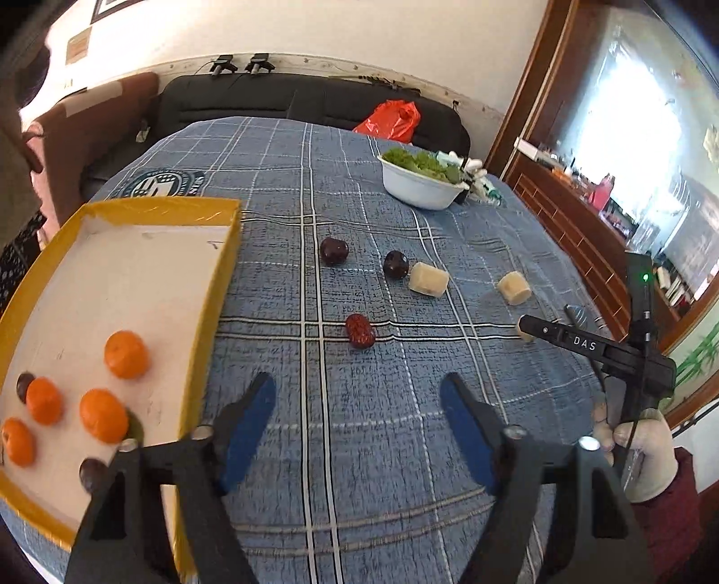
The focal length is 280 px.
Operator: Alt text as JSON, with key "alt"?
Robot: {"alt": "Gripper over a cloth-covered table with scattered fruit, a shallow box and a bowl of greens"}
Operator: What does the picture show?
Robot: A gripper reaches over a table with a blue plaid cloth, where small fruits and pale chunks lie near a yellow-rimmed box holding orange fruits and a white bowl of greens.
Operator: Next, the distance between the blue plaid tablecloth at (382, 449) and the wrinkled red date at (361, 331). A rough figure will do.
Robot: 0.09 metres.
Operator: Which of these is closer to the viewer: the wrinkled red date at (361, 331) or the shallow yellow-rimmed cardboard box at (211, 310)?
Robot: The shallow yellow-rimmed cardboard box.
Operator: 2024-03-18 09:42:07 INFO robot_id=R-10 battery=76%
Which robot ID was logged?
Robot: R-10
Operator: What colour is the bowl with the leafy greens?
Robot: The bowl is white.
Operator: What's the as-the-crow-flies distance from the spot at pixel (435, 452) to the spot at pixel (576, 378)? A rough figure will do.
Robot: 0.22 metres.
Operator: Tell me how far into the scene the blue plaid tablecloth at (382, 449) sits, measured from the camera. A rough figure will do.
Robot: 0.17 metres.
